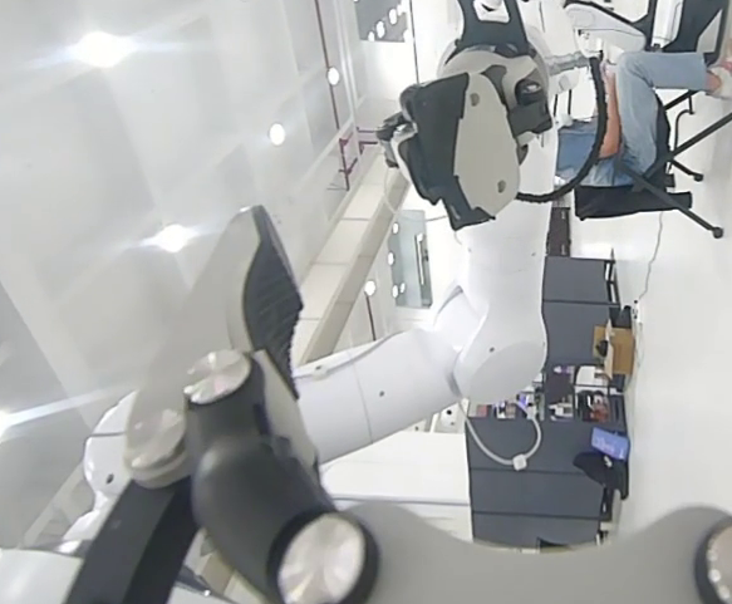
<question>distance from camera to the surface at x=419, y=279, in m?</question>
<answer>6.866</answer>
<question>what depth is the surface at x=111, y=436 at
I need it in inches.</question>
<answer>21.7</answer>
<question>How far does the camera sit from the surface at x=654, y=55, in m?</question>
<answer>2.172</answer>
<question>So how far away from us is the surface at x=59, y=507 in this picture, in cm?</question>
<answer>537.3</answer>
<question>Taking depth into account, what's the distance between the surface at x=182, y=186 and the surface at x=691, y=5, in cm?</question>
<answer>465.7</answer>
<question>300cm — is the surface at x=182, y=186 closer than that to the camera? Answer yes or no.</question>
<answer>No.</answer>
